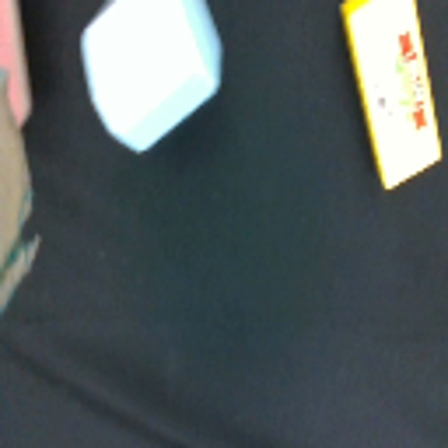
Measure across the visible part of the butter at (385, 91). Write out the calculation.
Real span ≈ 4.1 cm
Endpoints: (361, 96), (430, 82)
Span in pixels = √((430 − 361)² + (96 − 82)²) = 70 px
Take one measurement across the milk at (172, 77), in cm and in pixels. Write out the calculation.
Real span ≈ 6.7 cm
Endpoints: (89, 77), (218, 77)
Span in pixels = 218 − 89 = 129 px
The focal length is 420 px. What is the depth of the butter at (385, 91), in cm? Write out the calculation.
Distance from the camera = focal length × real span / span in pixels = 420 × 4.1 / 70 = 24.6 cm
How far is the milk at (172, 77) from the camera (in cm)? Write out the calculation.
Distance from the camera = focal length × real span / span in pixels = 420 × 6.7 / 129 = 21.8 cm
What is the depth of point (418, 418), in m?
0.386
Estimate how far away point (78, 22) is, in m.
0.266
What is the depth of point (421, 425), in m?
0.389
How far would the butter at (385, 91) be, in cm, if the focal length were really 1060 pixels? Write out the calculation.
Distance from the camera = focal length × real span / span in pixels = 1060 × 4.1 / 70 = 62.1 cm
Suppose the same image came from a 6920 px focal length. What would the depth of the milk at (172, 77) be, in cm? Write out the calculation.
Distance from the camera = focal length × real span / span in pixels = 6920 × 6.7 / 129 = 359.4 cm
